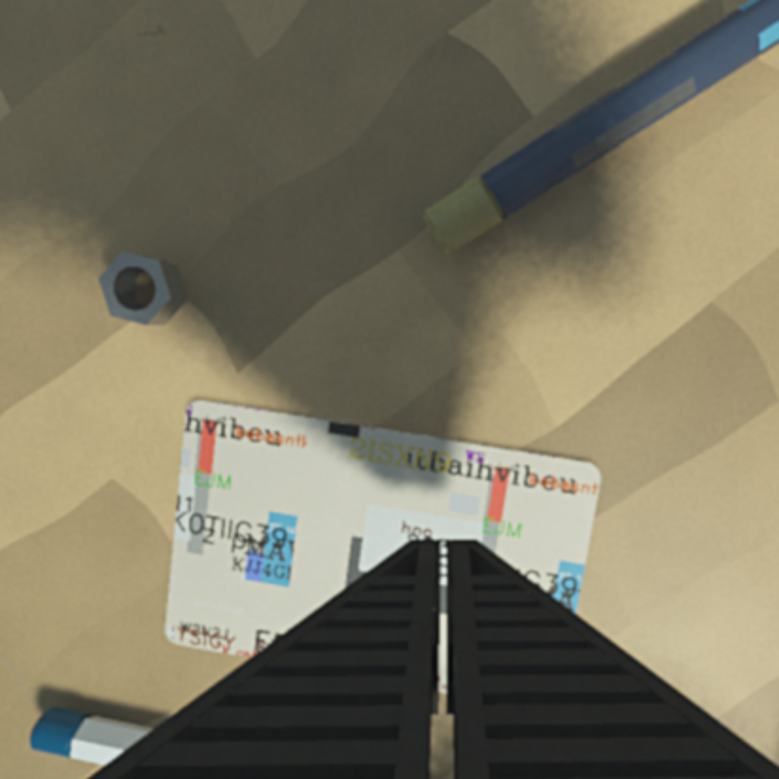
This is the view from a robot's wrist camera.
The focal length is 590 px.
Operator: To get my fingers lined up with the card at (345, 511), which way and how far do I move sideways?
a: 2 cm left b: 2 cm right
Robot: a
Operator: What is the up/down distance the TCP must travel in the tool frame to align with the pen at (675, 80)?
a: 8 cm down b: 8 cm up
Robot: b
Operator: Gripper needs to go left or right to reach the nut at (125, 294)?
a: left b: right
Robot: a
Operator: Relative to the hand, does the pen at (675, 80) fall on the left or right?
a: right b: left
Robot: a
